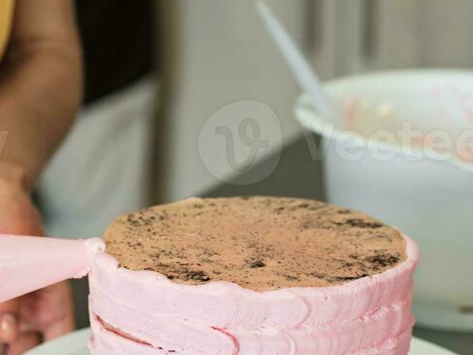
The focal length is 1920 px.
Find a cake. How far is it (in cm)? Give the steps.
Pixel: (252, 332)
Opposite edges: (91, 335), (410, 332)
Size in the image = √((410 - 91)² + (335 - 332)²) = 319 px
Real size ≈ 18.0 cm
Distance from the camera = focal length · real size / size in the image = 1920 · 18.0 / 319 = 108.3 cm
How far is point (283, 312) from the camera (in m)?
1.061
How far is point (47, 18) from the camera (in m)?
1.593
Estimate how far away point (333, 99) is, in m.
1.477
